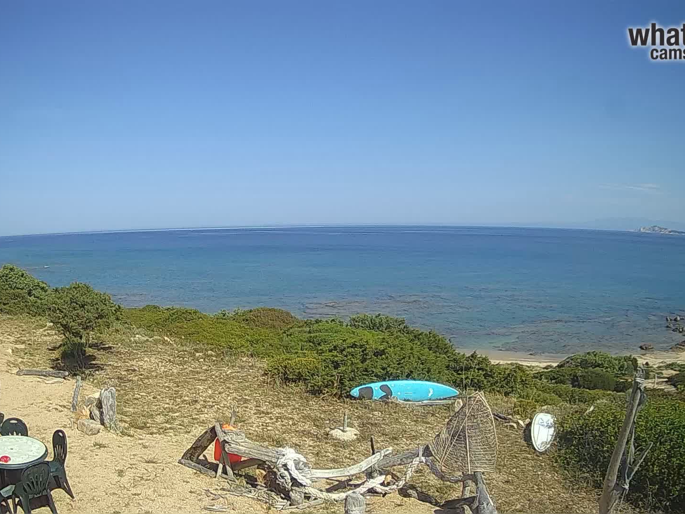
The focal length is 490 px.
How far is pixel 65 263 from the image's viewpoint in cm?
7038

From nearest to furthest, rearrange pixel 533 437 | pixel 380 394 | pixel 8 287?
1. pixel 533 437
2. pixel 380 394
3. pixel 8 287

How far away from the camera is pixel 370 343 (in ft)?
45.7

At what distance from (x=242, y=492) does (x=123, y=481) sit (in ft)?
4.95

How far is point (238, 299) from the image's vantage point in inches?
1577

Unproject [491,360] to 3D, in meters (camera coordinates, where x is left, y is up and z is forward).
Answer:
(-6.52, -4.61, 22.33)

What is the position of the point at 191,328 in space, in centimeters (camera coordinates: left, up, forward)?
(515, -244, 1630)

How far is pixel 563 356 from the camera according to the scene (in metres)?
25.0

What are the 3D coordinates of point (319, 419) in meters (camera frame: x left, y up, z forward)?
(0.47, -3.17, 9.57)

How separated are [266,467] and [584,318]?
116 ft

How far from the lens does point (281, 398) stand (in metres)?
10.6

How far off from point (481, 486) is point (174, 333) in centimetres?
1252

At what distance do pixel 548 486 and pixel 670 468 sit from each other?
1.52m

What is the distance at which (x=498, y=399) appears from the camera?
11.8 meters

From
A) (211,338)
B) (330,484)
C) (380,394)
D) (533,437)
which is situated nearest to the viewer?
(330,484)

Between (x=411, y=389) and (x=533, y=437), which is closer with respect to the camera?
(x=533, y=437)

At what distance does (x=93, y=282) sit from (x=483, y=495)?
50.0m

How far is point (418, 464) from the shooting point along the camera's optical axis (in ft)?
21.7

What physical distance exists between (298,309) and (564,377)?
2208cm

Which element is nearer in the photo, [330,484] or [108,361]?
[330,484]

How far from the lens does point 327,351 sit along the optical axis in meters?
13.5

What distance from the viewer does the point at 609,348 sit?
27260mm
